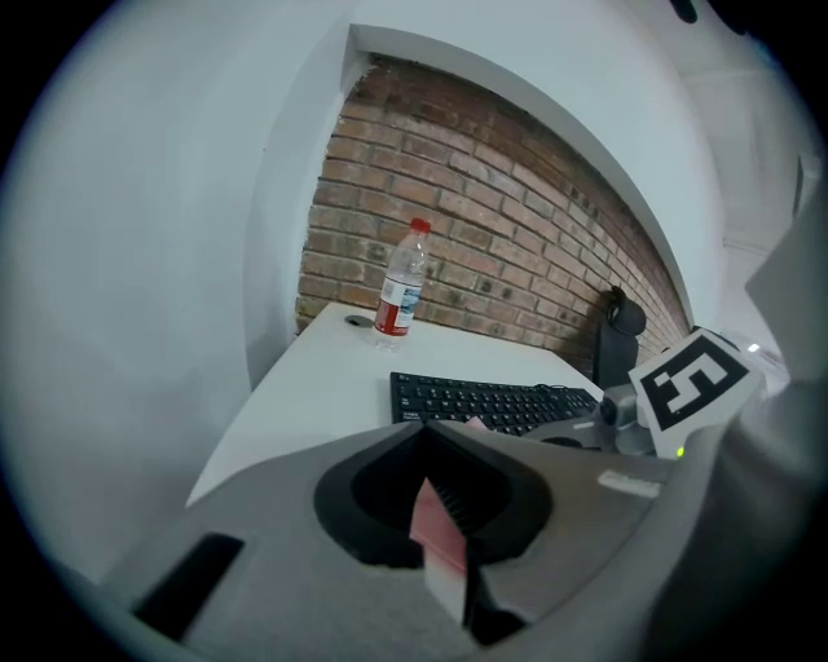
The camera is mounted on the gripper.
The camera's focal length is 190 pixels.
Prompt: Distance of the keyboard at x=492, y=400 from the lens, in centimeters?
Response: 24.1

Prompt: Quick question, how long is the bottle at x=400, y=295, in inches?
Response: 7.7

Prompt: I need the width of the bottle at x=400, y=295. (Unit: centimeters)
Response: 5.9

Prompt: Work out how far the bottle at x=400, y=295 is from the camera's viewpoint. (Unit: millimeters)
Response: 300

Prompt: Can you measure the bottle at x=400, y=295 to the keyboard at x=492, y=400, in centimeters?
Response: 20.3

